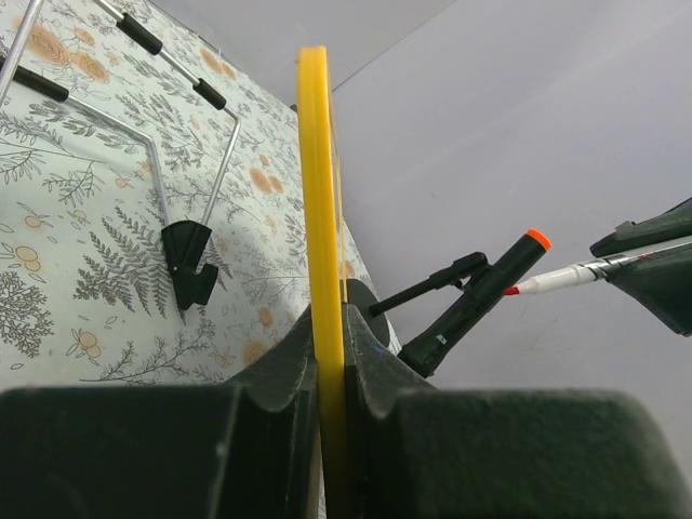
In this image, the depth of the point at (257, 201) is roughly 20.2 in.
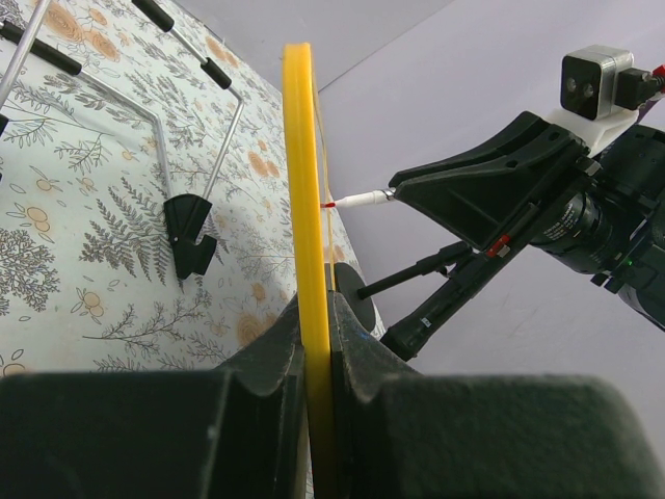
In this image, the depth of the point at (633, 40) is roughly 24.5 in.
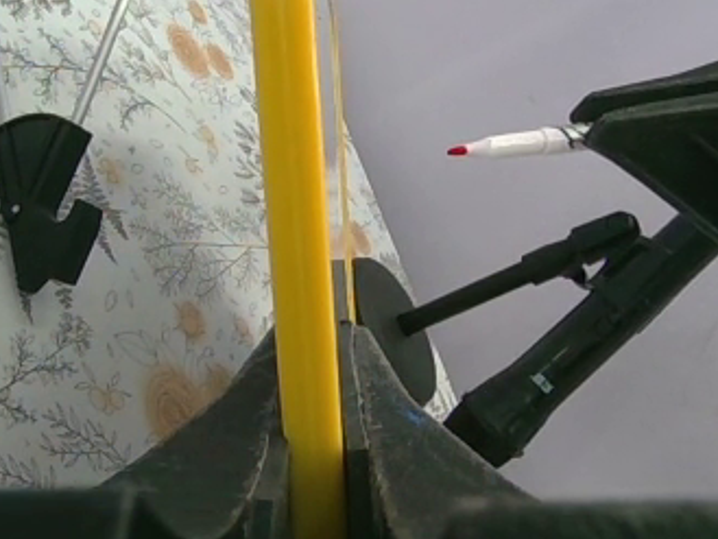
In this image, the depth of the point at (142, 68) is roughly 18.8 in.
